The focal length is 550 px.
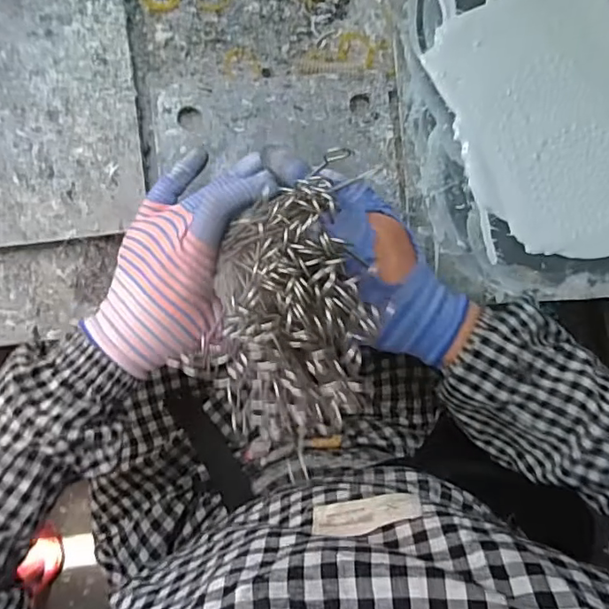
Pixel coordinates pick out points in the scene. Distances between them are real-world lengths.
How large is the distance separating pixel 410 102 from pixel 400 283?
0.18 meters

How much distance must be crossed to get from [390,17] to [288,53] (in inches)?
3.62

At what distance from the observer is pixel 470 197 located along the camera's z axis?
18.33 inches

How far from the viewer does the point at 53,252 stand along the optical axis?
433 millimetres

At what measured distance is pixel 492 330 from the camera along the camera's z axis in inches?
14.37

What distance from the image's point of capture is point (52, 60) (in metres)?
0.42

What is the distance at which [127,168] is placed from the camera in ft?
1.41

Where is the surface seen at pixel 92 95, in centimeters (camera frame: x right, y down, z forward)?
(-16.4, -16.2, 42.6)

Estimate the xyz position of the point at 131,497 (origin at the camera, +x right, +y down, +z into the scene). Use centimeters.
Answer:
(-16.2, 18.0, 51.6)

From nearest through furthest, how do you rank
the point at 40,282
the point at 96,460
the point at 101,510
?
the point at 96,460 < the point at 40,282 < the point at 101,510

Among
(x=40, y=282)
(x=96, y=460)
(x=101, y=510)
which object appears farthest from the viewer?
(x=101, y=510)

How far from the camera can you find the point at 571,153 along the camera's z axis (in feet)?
1.54

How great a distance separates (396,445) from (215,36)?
14.84 inches

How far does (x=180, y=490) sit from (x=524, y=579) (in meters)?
0.32

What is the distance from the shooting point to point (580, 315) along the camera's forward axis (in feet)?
3.91

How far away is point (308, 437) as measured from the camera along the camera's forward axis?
49.4 cm

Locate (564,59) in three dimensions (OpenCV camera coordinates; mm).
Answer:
(223, -210, 472)

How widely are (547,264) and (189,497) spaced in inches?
14.59

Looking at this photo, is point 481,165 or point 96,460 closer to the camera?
point 96,460

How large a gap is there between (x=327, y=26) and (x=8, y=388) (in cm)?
36.7

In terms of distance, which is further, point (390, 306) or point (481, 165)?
point (481, 165)

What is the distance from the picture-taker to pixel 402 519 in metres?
0.31

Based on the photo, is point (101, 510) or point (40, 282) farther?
point (101, 510)
